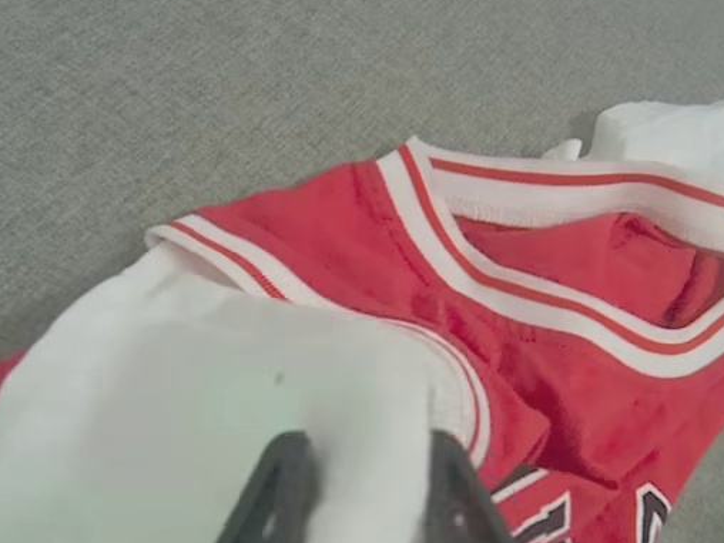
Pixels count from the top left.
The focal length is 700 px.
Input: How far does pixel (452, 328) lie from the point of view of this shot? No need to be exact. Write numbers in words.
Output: twenty-two centimetres
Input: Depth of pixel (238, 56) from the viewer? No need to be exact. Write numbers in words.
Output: twenty-five centimetres
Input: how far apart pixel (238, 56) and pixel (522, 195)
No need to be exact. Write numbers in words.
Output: eleven centimetres
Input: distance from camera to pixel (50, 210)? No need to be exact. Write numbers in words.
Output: nineteen centimetres
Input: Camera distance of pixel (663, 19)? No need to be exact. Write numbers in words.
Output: thirty-eight centimetres
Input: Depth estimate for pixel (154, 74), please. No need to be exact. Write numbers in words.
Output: twenty-three centimetres
